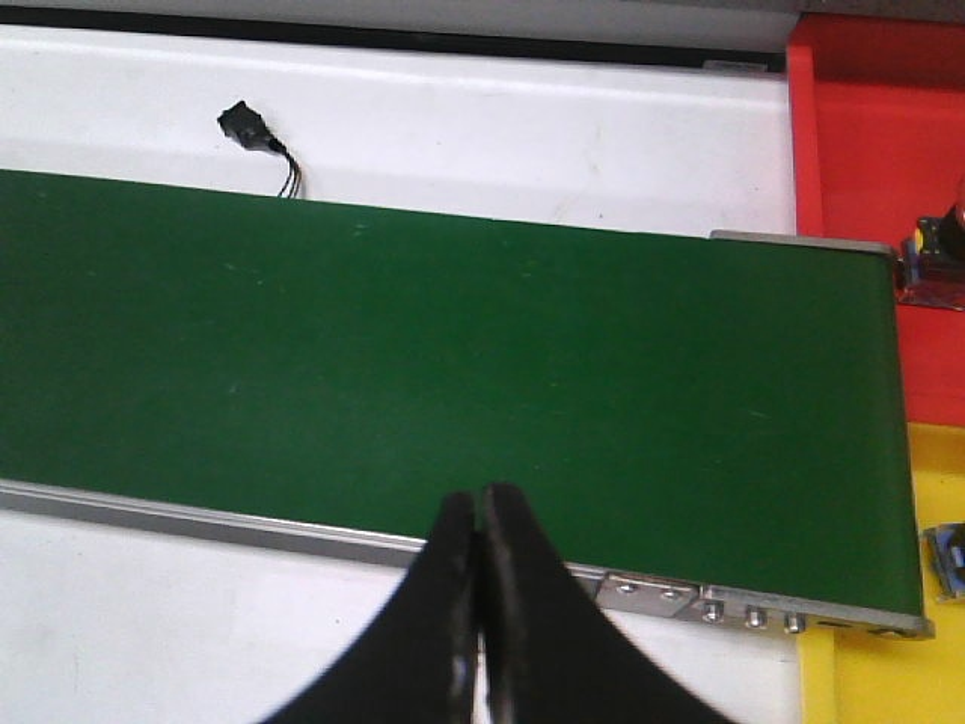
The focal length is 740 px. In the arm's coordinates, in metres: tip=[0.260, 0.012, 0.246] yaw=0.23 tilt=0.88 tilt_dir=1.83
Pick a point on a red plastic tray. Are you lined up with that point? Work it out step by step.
Red plastic tray: at (876, 83)
Where the gripper would land, going straight down: (511, 671)
Error right in the picture ≈ 0.228 m
Error up in the picture ≈ 0.326 m
Picture right, in the arm's axes = (cos(yaw), sin(yaw)) = (cos(0.23), sin(0.23)) = (0.974, 0.228)
Picture up, in the arm's axes = (-sin(yaw), cos(yaw)) = (-0.228, 0.974)
Move = error right × picture right + error up × picture up = 0.228 × (0.974, 0.228) + 0.326 × (-0.228, 0.974) = (0.148, 0.370) m
Goal = tip + move = (0.260, 0.012) + (0.148, 0.370) = (0.408, 0.382) m
Distance to move = √(0.148² + 0.370²) = 0.399 m
Lined up (within 0.02 m)? 0.399 ≥ 0.02, so no
